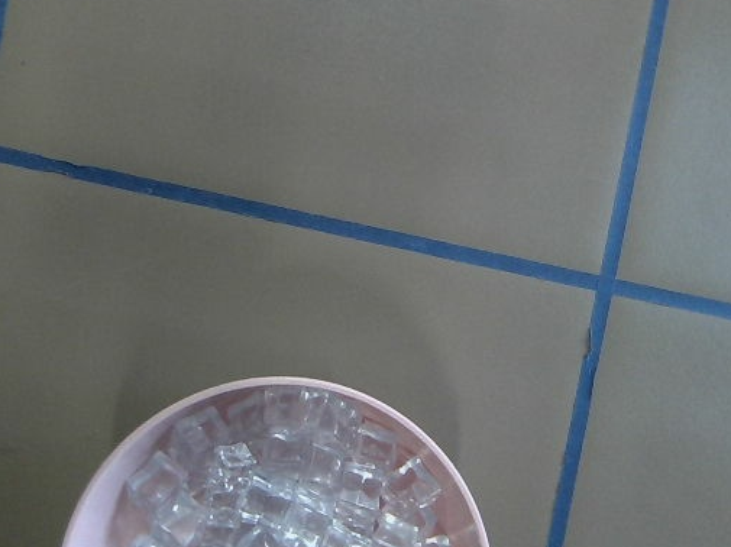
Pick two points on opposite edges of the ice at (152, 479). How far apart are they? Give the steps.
Real span ≈ 2.1 cm
Opposite edges: (140, 467), (168, 497)
Span in the image = √((168 - 140)² + (497 - 467)²) = 41 px
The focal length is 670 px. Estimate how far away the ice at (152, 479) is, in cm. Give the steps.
Distance = focal length · real span / span in the image = 670 · 2.1 / 41 = 34.3 cm
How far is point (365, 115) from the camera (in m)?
0.419
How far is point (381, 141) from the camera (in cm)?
41.9
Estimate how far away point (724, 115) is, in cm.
43.0
